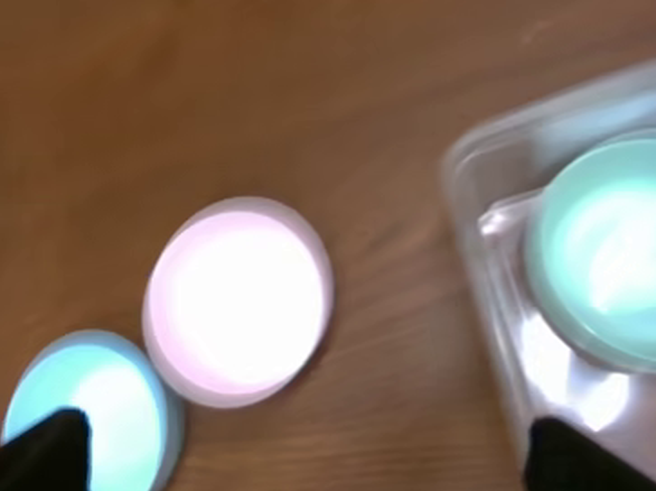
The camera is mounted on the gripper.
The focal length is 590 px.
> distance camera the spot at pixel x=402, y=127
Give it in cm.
40.6 cm
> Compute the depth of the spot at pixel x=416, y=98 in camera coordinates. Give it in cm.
40.7 cm
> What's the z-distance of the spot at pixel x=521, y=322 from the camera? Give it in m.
0.354 m
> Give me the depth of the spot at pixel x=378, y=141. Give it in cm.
40.8 cm
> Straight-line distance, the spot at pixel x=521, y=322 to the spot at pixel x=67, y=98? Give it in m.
0.410 m
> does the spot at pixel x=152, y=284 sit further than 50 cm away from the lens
no
